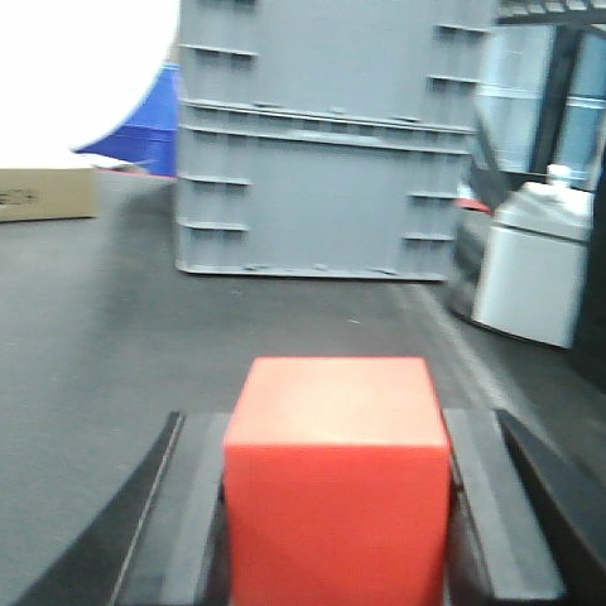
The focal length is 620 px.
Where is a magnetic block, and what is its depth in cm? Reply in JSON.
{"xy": [338, 486], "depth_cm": 8.9}
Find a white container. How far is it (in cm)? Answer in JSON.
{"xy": [530, 272], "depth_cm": 75.6}
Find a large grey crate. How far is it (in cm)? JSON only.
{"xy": [317, 178], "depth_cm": 85.0}
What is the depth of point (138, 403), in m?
0.55
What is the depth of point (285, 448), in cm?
8.8
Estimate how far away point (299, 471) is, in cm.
8.9
